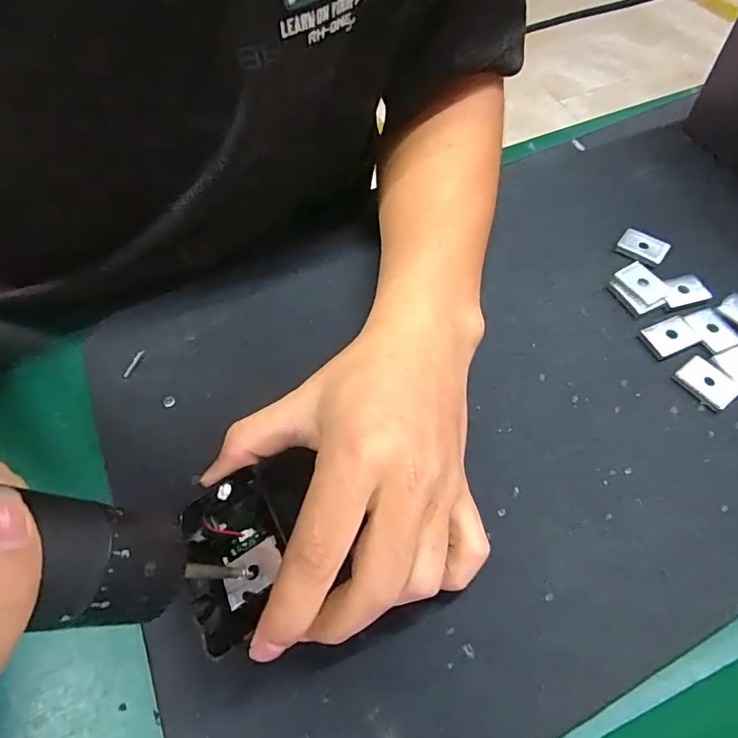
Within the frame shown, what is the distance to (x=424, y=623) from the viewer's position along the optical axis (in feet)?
0.71

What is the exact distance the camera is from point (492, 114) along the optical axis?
1.011ft

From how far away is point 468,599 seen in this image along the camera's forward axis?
219 mm

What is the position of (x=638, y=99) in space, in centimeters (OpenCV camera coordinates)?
(116.2, -116.2, 213.2)

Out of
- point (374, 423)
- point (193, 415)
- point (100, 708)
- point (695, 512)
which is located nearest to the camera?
point (374, 423)

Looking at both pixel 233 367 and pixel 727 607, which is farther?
pixel 233 367

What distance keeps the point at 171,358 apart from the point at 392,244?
0.15m

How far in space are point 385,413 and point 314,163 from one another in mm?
184

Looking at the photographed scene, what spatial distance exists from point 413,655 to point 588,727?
7.3cm

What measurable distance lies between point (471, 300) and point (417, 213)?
55 mm

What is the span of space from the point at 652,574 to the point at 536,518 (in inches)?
2.12

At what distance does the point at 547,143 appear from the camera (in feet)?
1.29

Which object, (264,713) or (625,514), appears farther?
(625,514)

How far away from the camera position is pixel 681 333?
28.4 cm

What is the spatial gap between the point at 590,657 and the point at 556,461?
8.7cm

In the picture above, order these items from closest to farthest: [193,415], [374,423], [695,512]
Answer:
[374,423] < [695,512] < [193,415]

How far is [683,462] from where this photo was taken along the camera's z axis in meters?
0.25

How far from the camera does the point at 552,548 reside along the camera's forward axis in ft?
0.75

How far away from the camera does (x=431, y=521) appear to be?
0.20m

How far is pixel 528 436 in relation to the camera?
10.25 inches

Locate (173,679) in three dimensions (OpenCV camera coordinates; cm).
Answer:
(-8.3, 13.2, 21.2)

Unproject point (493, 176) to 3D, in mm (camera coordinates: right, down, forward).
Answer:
(76, -118, 304)
